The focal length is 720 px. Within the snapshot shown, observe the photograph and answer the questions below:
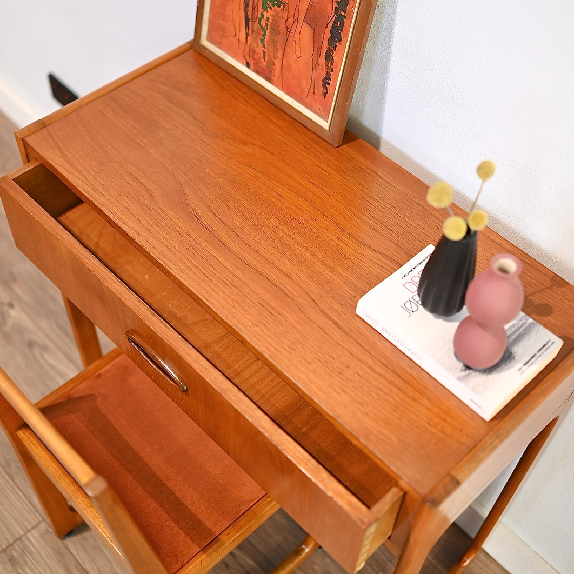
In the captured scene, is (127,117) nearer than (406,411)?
No

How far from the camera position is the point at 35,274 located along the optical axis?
186cm

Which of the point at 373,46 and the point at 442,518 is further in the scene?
the point at 373,46

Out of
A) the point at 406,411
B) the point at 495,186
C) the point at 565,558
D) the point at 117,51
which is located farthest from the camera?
the point at 117,51

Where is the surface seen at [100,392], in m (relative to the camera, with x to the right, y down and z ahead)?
(-0.31, 0.18, 1.21)

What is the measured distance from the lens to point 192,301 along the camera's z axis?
3.39ft

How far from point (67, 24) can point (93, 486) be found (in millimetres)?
1336

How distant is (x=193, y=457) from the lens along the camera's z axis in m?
1.14

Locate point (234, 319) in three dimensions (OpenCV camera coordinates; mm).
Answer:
(-67, 41, 909)

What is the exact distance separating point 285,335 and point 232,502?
35 centimetres

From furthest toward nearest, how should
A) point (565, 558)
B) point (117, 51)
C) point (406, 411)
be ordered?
point (117, 51) → point (565, 558) → point (406, 411)

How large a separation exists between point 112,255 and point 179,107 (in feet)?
0.86

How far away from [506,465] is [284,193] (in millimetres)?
492

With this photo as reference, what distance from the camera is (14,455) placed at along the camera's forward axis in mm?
1558

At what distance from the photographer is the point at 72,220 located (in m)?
1.16

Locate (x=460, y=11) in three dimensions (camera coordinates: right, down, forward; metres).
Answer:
(0.22, -0.35, 0.91)

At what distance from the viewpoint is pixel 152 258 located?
969 millimetres

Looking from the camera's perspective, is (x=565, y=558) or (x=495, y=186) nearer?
(x=495, y=186)

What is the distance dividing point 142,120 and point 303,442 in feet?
1.85

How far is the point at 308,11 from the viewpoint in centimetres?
102

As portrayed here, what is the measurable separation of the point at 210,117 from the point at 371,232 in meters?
0.33

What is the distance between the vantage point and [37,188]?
1129 millimetres

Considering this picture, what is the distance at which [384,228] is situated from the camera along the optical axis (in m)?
1.01
